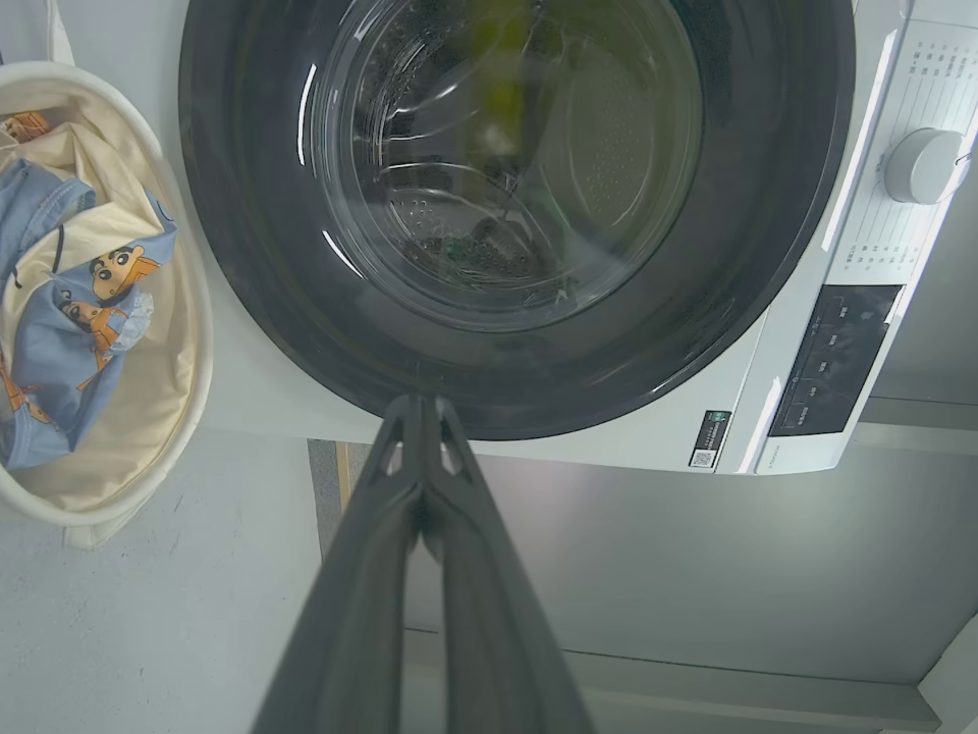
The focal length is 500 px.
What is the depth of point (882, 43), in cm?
32.7
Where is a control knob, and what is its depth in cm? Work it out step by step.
Position in the image: (918, 164)
Opposite edges: (922, 203), (932, 128)
Apparent size = √((932 − 922)² + (203 − 128)²) = 76 px
Physical size ≈ 5.5 cm
Depth = focal length × physical size / apparent size = 500 × 5.5 / 76 = 36.2 cm
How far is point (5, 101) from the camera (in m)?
0.308
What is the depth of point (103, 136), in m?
0.375
